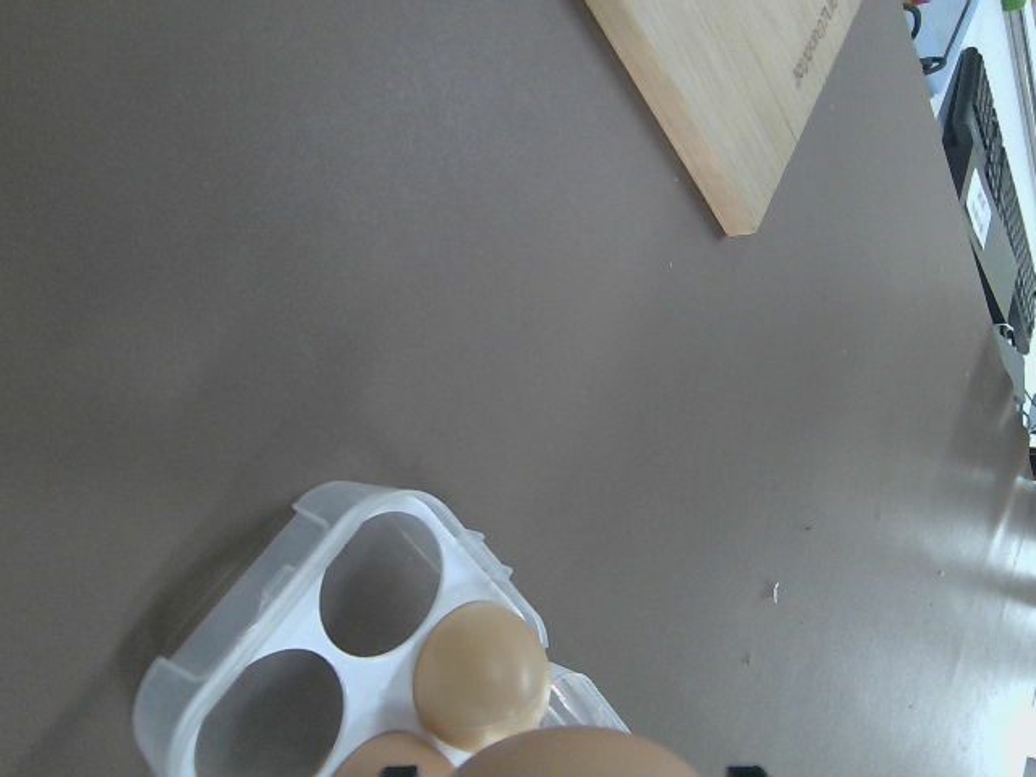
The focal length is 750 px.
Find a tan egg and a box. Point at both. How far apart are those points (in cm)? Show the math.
Tan egg: at (483, 677), depth ≈ 21.0 cm
Box: at (331, 654), depth ≈ 20.1 cm
Difference in the image plane ≈ 4.1 cm
Depth difference = 21.0 − 20.1 = 0.9 cm
Total distance = √(difference in the image plane² + depth difference²) = √(4.1² + 0.9²) = 4.2 cm
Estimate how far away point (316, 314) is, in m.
0.230
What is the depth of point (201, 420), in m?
0.207
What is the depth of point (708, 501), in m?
0.391
